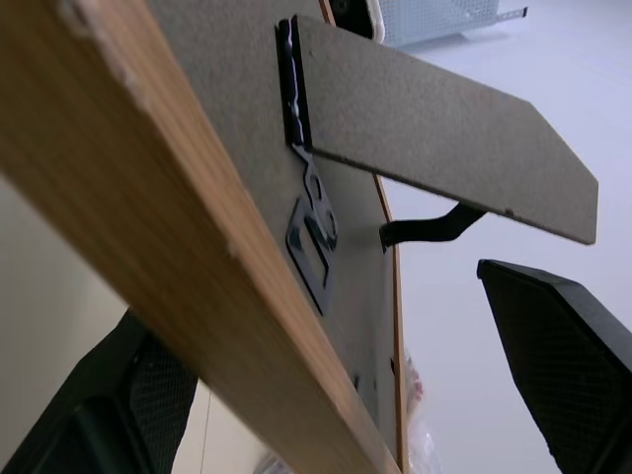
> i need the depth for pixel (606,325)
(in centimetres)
Pixel (606,325) sits about 6.7 centimetres away.
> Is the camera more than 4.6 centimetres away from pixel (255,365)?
Yes.
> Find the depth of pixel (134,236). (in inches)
Its depth is about 2.2 inches.
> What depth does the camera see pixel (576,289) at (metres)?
It's roughly 0.076 metres from the lens.
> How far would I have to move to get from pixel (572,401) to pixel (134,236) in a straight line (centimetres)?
7.7 centimetres
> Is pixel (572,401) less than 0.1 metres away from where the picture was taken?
Yes.
